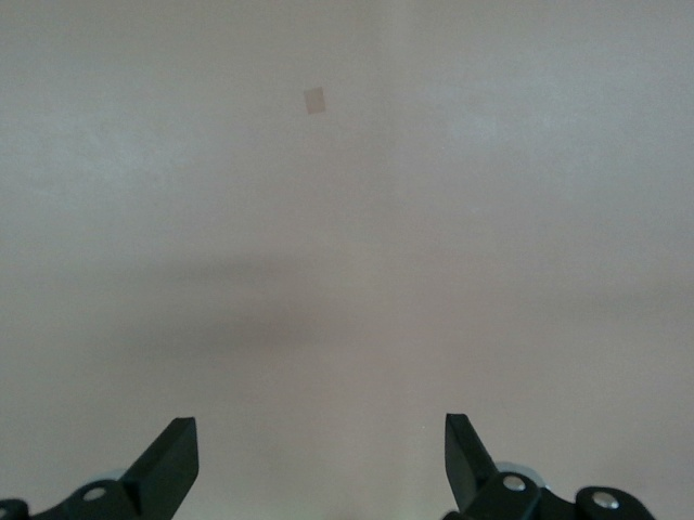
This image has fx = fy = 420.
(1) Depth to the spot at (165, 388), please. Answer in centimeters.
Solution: 62
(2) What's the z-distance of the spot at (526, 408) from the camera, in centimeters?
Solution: 60
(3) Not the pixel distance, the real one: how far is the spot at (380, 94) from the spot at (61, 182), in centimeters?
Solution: 44
